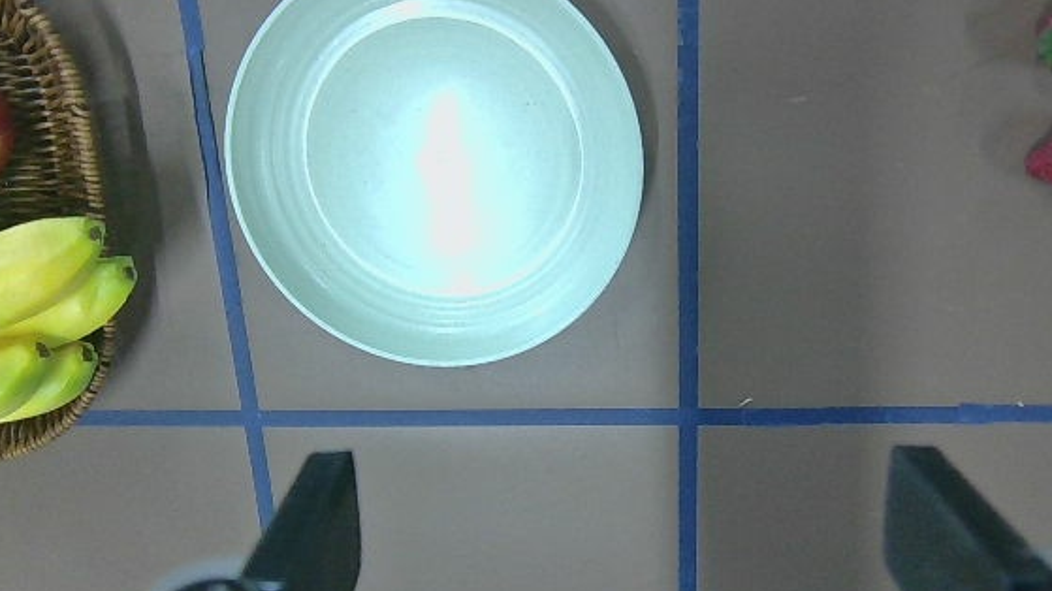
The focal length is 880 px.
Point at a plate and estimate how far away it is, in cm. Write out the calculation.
Pixel: (435, 142)
Opposite edges: (224, 156), (640, 156)
Size in pixels = 640 - 224 = 416 px
True size ≈ 19.5 cm
Depth = focal length · true size / size in pixels = 880 · 19.5 / 416 = 41.2 cm
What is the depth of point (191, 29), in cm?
42.6
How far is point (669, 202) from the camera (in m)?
0.43
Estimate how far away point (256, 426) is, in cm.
48.5
